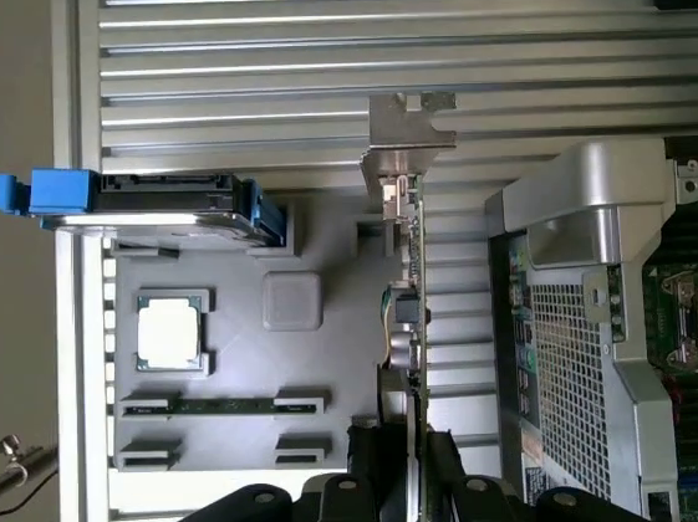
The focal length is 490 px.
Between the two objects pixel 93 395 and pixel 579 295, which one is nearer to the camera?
pixel 579 295

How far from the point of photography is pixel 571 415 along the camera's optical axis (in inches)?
10.89

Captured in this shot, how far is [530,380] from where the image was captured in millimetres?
336

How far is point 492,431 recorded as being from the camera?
0.377 metres

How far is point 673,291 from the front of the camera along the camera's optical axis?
0.361 meters

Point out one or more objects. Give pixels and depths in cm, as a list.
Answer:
- gpu (412, 317): 15.0 cm
- memory stick (219, 405): 35.8 cm
- processor chip (172, 333): 36.1 cm
- grey parts holder (339, 368): 37.5 cm

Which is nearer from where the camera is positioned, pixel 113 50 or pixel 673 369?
pixel 673 369

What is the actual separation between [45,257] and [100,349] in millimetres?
1016

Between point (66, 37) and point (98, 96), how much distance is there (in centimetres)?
5.4

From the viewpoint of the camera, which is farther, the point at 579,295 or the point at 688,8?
the point at 688,8

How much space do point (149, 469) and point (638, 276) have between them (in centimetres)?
33.4

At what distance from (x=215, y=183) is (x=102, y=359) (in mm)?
227

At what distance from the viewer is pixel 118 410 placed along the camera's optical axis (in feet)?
1.141

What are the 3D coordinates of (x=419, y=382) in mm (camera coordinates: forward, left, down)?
(145, -21, 36)

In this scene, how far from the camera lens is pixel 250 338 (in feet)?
1.230

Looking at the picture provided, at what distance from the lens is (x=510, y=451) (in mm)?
362

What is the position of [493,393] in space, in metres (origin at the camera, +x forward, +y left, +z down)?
(0.380, -0.113, 0.104)

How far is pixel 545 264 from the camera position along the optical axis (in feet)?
0.982
